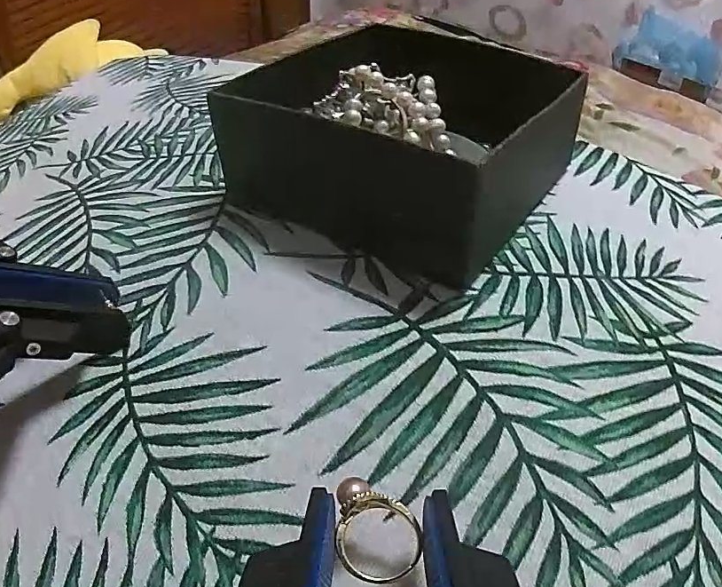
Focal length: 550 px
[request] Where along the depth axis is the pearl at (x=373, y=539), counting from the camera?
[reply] 5.4 inches
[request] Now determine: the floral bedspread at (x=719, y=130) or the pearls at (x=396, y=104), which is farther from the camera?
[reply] The floral bedspread
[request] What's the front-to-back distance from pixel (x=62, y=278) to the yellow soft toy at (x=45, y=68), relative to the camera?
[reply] 17.4 inches
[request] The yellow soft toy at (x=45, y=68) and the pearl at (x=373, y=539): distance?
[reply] 29.9 inches
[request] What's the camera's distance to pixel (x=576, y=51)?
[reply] 71.4 inches
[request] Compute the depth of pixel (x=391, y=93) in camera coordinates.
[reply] 9.0 inches
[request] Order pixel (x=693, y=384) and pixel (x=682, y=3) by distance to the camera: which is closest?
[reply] Pixel (x=693, y=384)
